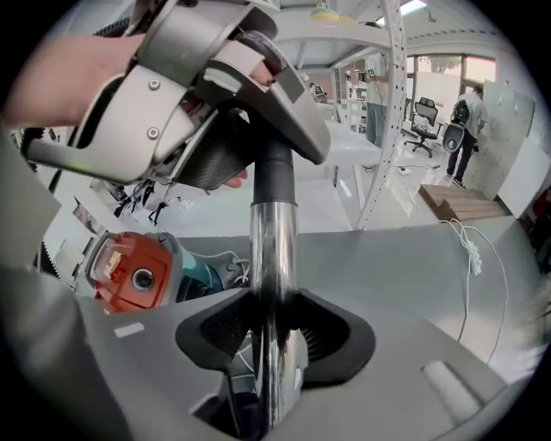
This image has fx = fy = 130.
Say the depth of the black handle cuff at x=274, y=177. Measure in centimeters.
That's 9.3 cm.
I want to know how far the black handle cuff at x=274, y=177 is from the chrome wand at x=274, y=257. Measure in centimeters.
Straight line: 5.8 cm.
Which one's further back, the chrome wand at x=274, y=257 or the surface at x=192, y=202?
The surface at x=192, y=202 sits farther back.
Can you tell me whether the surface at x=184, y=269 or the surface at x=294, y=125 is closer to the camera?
The surface at x=294, y=125, I think.
